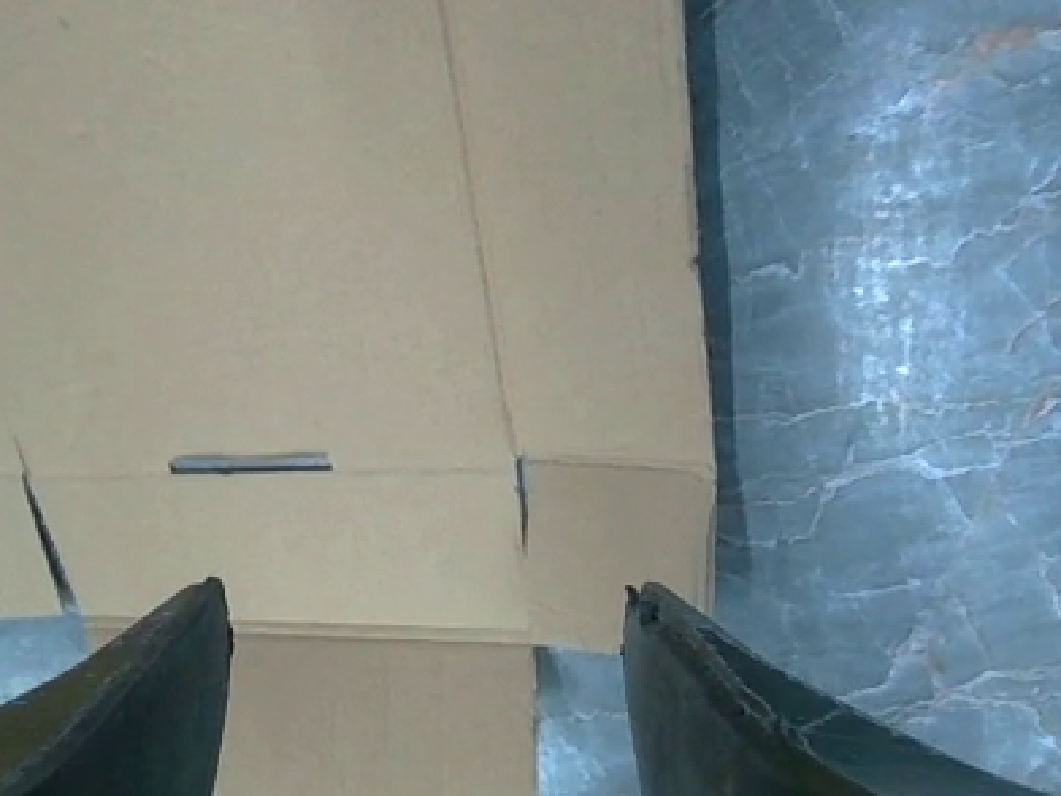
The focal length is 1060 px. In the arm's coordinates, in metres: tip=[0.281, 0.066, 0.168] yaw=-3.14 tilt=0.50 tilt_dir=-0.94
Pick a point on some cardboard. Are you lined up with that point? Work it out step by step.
Cardboard: pixel (23, 177)
Where the gripper would land: (606, 290)
Offset right in the image ≈ -0.179 m
Offset up in the image ≈ 0.019 m
Image right, in the arm's axes = (cos(yaw), sin(yaw)) = (cos(-3.14), sin(-3.14)) = (-1.000, -0.002)
Image up, in the arm's axes = (-sin(yaw), cos(yaw)) = (0.002, -1.000)
Move = offset right × image right + offset up × image up = -0.179 × (-1.000, -0.002) + 0.019 × (0.002, -1.000) = (0.179, -0.019) m
Goal = tip + move = (0.281, 0.066) + (0.179, -0.019) = (0.460, 0.047) m
Length of the move = √(0.179² + (-0.019)²) = 0.180 m
Lined up (within 0.02 m)? 0.180 ≥ 0.02, so no
